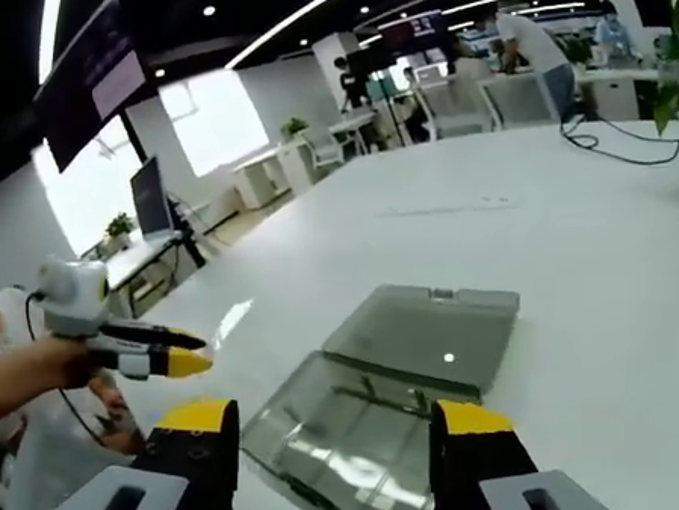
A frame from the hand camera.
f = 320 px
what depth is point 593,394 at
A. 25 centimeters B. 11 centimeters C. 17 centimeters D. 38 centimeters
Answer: C. 17 centimeters
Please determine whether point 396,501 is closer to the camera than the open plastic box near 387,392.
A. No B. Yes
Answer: B. Yes
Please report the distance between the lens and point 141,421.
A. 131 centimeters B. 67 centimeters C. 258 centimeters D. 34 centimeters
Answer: D. 34 centimeters
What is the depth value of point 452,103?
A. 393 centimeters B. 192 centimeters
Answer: B. 192 centimeters
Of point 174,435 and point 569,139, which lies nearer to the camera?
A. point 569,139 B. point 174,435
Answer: B. point 174,435
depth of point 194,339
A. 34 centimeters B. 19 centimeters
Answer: A. 34 centimeters
